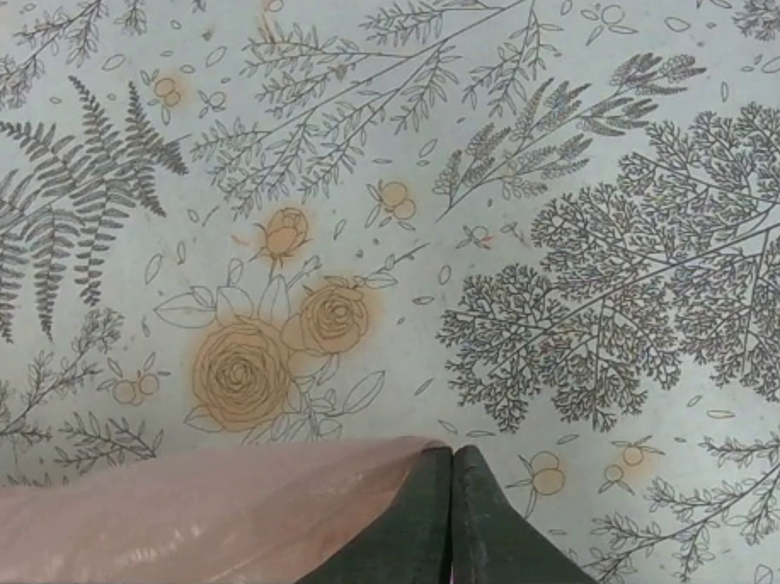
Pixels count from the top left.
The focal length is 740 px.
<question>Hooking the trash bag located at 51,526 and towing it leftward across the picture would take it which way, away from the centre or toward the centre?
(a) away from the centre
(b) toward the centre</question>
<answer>(a)</answer>
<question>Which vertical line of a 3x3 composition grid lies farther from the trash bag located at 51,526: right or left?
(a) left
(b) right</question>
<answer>(b)</answer>
